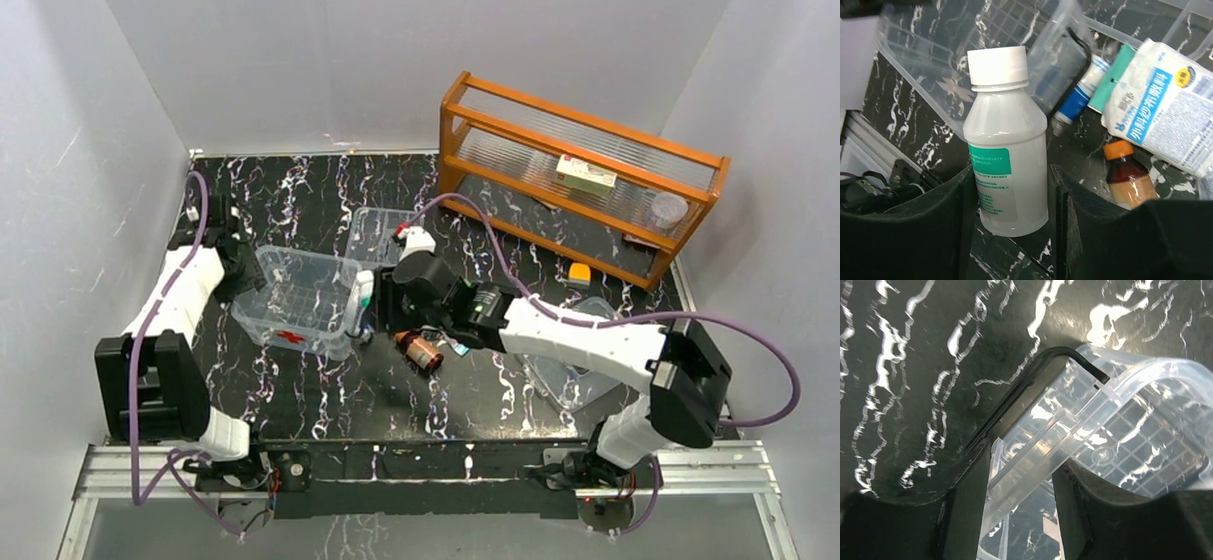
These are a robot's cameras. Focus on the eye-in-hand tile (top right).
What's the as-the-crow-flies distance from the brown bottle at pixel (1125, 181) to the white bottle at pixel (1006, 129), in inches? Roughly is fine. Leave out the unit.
7
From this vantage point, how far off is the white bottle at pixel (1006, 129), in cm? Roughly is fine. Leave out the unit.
11
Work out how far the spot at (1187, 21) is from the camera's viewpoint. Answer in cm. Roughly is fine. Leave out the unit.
23
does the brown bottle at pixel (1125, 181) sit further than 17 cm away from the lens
yes
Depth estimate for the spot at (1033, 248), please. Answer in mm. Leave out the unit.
326
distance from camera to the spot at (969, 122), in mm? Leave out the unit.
114
